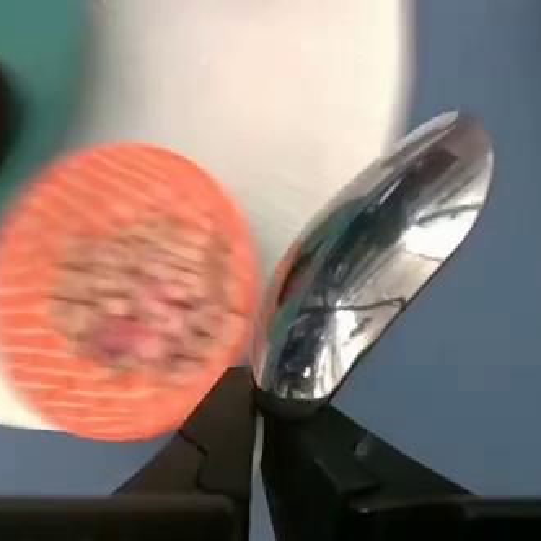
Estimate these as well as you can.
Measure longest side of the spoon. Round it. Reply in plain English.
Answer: Looks like 2in.
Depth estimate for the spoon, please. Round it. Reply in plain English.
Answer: Roughly 3in.
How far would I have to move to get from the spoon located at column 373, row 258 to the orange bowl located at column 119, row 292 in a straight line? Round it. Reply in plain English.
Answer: Around 6in.
